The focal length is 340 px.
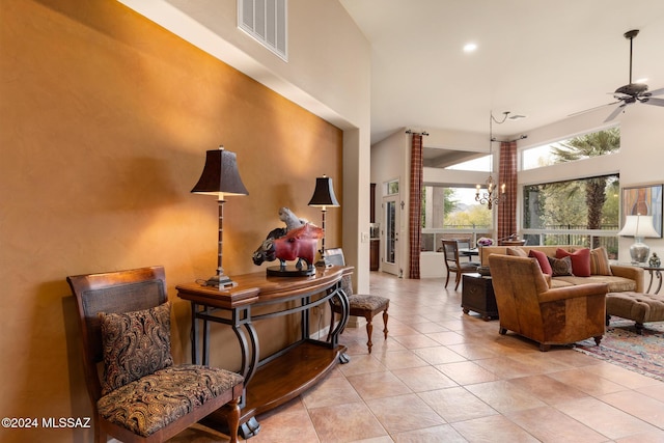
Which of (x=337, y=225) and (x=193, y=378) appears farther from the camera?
(x=337, y=225)

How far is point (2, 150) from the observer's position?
143 cm

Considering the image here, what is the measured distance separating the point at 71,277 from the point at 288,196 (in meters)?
1.99

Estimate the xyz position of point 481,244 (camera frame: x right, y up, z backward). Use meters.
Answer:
(2.87, -0.44, -6.54)

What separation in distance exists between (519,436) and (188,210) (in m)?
2.52

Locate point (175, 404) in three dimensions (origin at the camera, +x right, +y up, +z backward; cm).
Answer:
(-68, -79, -148)

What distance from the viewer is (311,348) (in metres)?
3.26

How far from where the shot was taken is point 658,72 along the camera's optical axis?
16.5 ft

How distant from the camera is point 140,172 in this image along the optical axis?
197cm

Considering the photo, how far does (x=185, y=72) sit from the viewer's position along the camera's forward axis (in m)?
2.22

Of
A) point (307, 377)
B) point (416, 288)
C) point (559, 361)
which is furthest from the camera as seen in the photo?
point (416, 288)

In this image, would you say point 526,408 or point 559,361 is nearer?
point 526,408

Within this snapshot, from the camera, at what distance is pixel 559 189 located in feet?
24.8

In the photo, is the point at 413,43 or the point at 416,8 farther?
the point at 413,43

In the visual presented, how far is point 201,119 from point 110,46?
25.6 inches

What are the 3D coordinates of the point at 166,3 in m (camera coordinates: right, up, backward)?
(-0.89, 1.17, -1.83)

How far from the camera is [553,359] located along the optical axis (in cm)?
328

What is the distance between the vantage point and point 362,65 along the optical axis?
14.0ft

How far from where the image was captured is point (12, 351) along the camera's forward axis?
57.2 inches

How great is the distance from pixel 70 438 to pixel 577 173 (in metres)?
8.51

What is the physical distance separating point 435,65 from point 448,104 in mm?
1717

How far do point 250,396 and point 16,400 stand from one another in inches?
48.3

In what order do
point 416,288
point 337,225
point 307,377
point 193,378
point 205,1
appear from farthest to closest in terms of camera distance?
1. point 416,288
2. point 337,225
3. point 307,377
4. point 205,1
5. point 193,378
